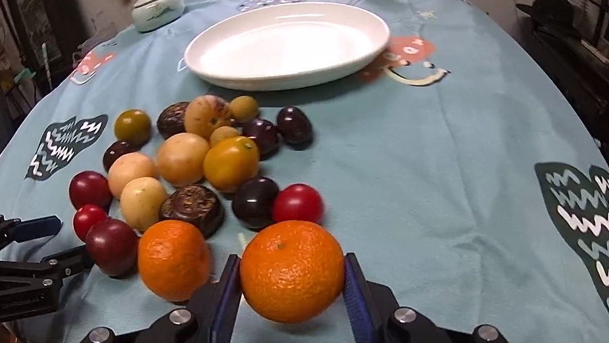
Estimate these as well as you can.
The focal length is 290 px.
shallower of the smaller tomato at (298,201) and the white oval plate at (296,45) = smaller tomato
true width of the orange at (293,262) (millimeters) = 39
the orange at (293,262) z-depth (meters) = 0.100
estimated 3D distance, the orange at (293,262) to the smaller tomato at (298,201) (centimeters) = 6.8
